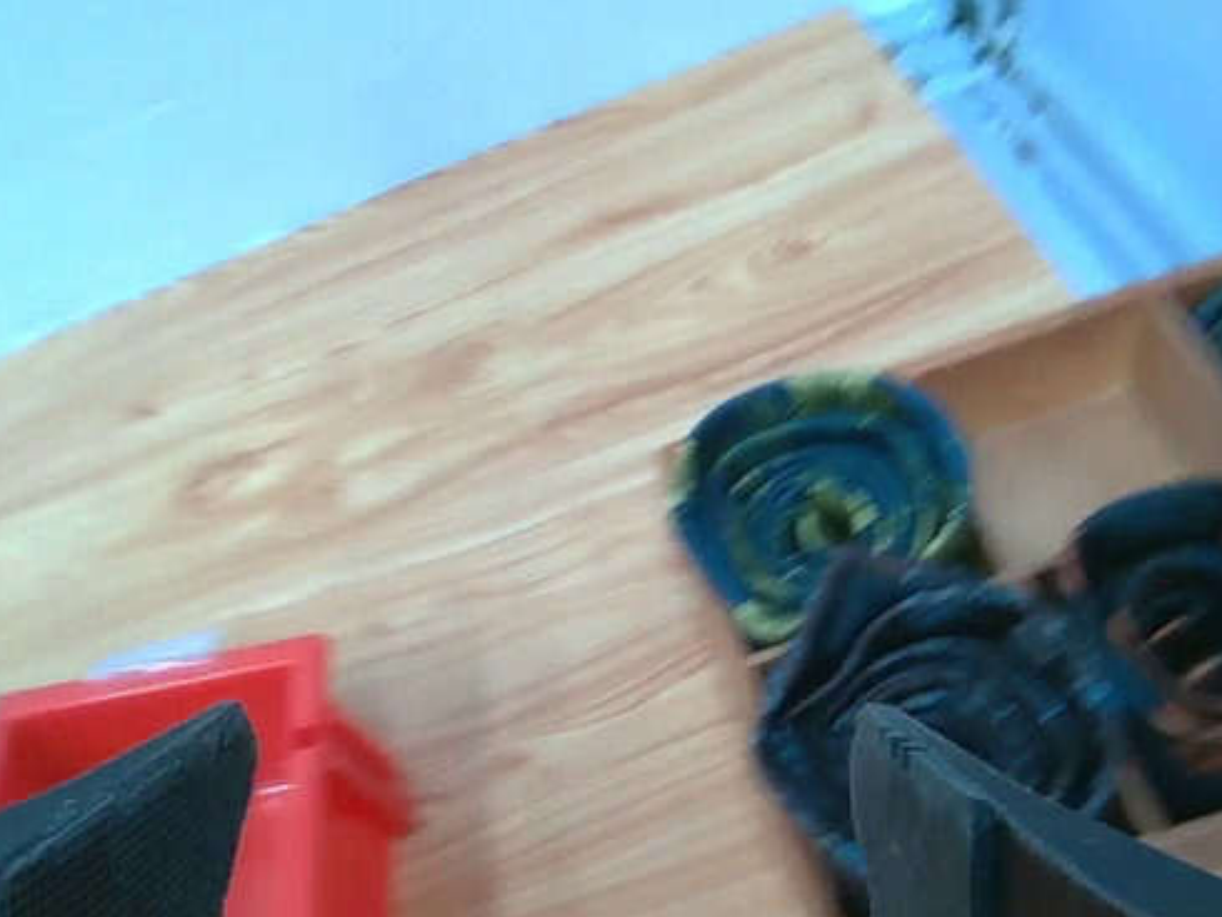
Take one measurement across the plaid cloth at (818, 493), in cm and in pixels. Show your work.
Actual size: about 8.8 cm
Endpoints: (689, 547), (957, 437)
Size in the image = sqrt((957 - 689)^2 + (547 - 437)^2) = 290 px
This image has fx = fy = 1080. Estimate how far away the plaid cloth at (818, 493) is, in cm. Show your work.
Depth = focal length * actual size / size in the image = 1080 * 8.8 / 290 = 32.8 cm
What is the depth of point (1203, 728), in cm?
25.2
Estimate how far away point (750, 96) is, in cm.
52.5
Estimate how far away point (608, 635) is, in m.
0.39
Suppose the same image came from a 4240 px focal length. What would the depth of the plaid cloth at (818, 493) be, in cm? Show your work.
Depth = focal length * actual size / size in the image = 4240 * 8.8 / 290 = 128.7 cm
